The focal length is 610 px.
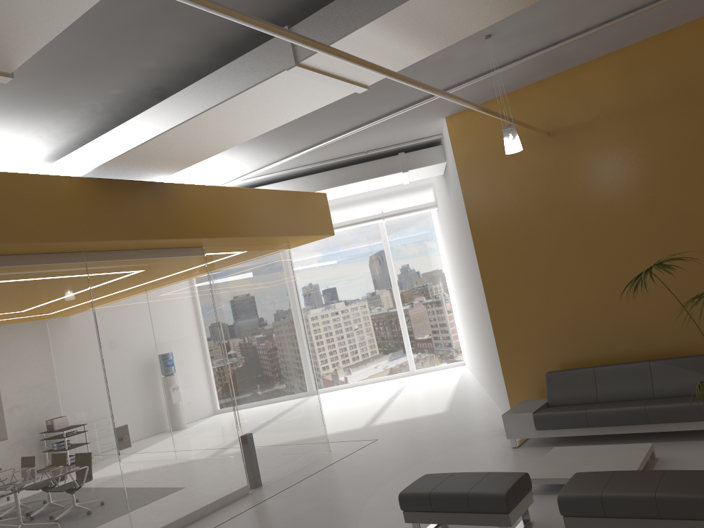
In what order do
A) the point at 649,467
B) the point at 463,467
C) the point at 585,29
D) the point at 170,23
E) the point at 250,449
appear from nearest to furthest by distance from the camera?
the point at 170,23 < the point at 649,467 < the point at 585,29 < the point at 463,467 < the point at 250,449

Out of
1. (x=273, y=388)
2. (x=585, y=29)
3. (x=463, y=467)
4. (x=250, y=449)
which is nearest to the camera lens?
(x=585, y=29)

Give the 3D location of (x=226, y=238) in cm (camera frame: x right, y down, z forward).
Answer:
(-163, -33, 790)

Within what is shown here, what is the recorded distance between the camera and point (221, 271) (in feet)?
27.3

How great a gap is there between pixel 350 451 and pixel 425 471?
81.8 inches

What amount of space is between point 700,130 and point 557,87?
177 centimetres

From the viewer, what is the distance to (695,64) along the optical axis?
7005 mm

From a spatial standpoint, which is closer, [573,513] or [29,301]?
[573,513]

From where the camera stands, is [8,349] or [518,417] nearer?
[8,349]

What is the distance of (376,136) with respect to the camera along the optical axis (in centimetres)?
905

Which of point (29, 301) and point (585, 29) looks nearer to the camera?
point (29, 301)

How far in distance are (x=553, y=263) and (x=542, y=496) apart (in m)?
3.34

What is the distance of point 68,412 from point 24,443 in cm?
51

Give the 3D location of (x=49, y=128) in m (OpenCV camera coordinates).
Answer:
(-3.10, -1.39, 6.25)

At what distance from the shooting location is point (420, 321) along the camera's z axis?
1670 centimetres

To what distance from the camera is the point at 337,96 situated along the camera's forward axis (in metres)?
5.68

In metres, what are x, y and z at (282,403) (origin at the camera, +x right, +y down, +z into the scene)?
(-0.99, 1.99, 8.73)

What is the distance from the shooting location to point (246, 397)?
820 cm

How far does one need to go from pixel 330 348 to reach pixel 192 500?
9.80 metres

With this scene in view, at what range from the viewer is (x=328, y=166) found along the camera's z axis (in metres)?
10.2

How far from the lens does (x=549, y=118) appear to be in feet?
26.2

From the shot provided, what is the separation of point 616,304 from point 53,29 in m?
6.74

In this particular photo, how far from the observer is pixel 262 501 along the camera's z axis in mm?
7421
